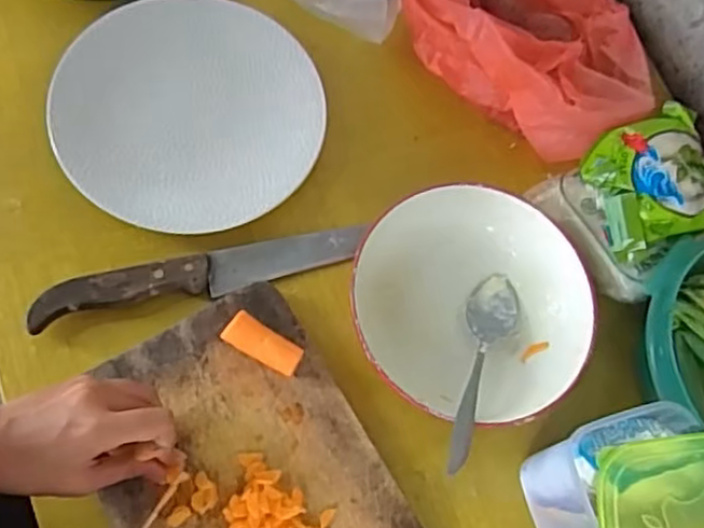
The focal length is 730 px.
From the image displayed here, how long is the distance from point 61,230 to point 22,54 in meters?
0.15

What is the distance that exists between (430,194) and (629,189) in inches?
5.72

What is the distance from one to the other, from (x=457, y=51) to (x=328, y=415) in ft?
0.98

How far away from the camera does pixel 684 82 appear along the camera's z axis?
660 mm

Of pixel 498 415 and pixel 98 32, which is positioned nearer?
pixel 498 415

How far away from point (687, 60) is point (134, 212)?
493mm

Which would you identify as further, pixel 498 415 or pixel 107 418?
pixel 498 415

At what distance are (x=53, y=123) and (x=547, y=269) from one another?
0.39 m

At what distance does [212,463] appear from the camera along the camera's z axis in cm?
48.7

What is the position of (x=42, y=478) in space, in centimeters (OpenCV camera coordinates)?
(-17.7, 12.3, 41.9)

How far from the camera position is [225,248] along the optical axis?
54.2 cm

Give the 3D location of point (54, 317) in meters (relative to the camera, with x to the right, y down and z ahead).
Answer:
(-0.203, 0.036, 0.502)

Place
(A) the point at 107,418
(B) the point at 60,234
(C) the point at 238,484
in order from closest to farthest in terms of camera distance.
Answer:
(A) the point at 107,418 → (C) the point at 238,484 → (B) the point at 60,234

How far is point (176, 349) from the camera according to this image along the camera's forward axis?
0.51 meters

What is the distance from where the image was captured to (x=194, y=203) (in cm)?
53.1

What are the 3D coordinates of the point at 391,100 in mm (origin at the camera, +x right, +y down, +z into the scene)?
(34, -139, 626)

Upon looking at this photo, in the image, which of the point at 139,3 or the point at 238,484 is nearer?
the point at 238,484

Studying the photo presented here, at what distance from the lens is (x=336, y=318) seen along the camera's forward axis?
0.55 metres

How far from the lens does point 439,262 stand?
22.00 inches

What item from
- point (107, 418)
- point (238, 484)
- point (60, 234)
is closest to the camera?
point (107, 418)

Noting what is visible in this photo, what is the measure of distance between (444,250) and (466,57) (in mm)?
155

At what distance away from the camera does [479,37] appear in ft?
1.82

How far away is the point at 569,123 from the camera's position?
56.2cm
